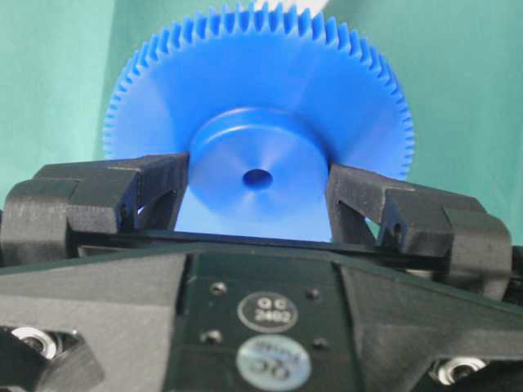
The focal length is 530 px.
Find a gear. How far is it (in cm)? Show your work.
Location: (273, 95)
Endpoints: (107, 109), (412, 130)
Apparent size = √((412 - 107)² + (130 - 109)²) = 306 px
Real size ≈ 10.4 cm
Depth = focal length · real size / apparent size = 530 · 10.4 / 306 = 18.0 cm
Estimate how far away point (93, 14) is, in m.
0.277
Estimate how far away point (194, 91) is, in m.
0.174
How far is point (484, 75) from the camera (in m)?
0.310
